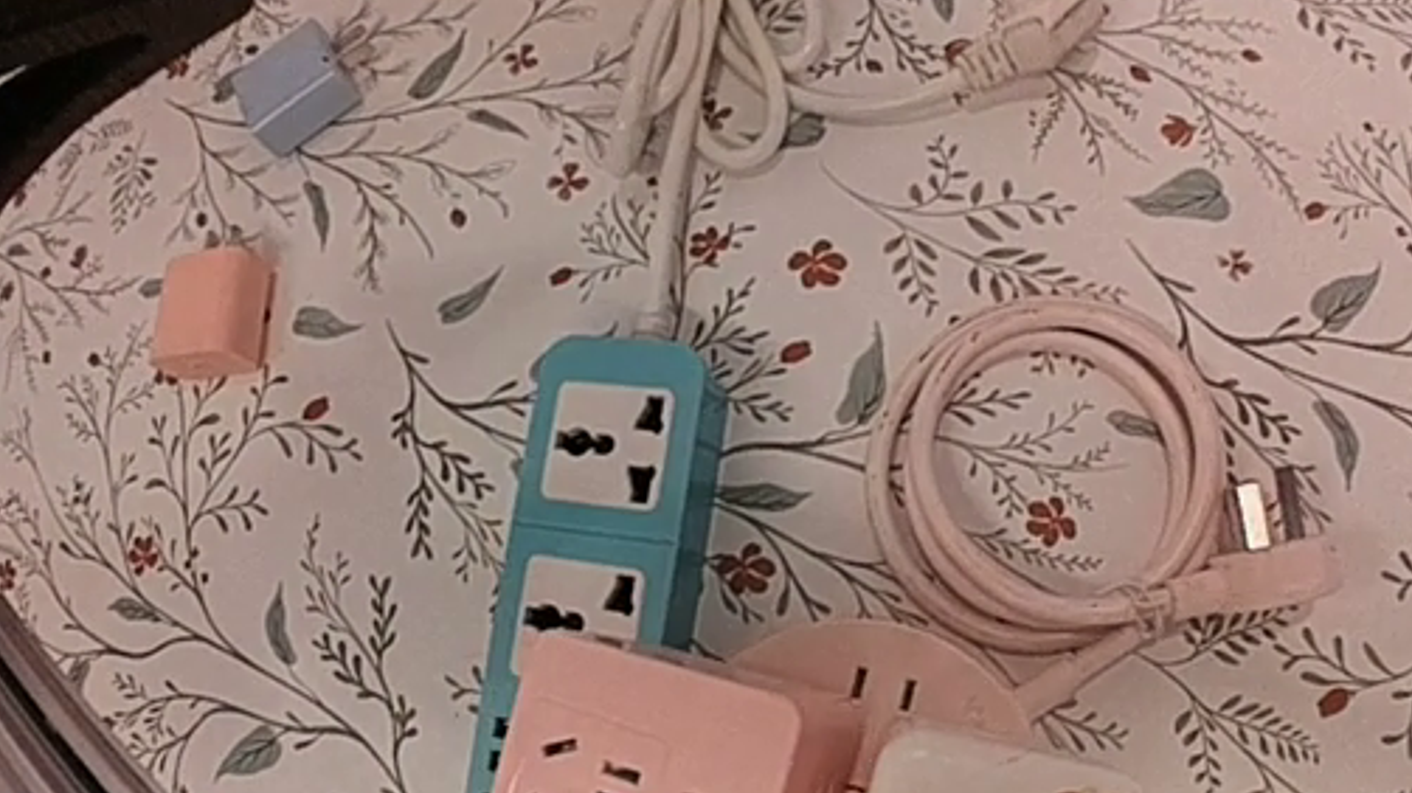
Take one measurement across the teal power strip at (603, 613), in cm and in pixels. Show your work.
Real size ≈ 5.5 cm
Endpoints: (495, 596), (692, 628)
Size in pixels = √((692 - 495)² + (628 - 596)²) = 200 px
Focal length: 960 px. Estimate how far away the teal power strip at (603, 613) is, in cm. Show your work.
Distance = focal length × real size / size in pixels = 960 × 5.5 / 200 = 26.4 cm
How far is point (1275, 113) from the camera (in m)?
0.26
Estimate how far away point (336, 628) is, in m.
0.30
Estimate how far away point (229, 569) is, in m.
0.32
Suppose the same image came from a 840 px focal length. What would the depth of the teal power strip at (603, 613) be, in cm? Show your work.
Distance = focal length × real size / size in pixels = 840 × 5.5 / 200 = 23.1 cm
